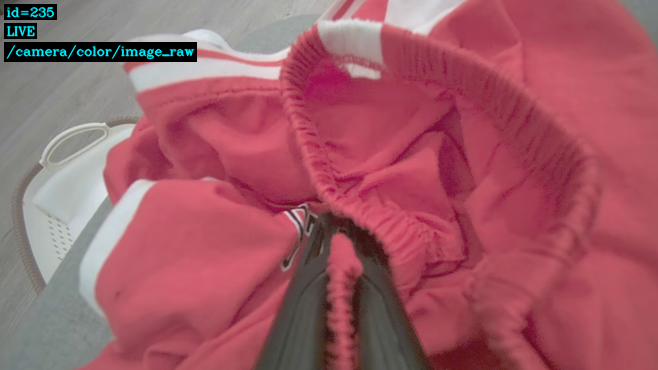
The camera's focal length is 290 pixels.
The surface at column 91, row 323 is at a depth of 13.4 centimeters.
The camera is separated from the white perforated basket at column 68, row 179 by 49.2 centimeters.
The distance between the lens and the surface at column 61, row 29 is 95.3 centimeters.
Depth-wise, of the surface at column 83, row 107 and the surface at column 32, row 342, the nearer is the surface at column 32, row 342.
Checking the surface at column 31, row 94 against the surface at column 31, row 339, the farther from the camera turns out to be the surface at column 31, row 94.
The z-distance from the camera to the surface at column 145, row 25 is 92.8 centimeters.
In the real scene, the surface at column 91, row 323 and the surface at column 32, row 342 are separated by 4.0 centimeters, point to point.
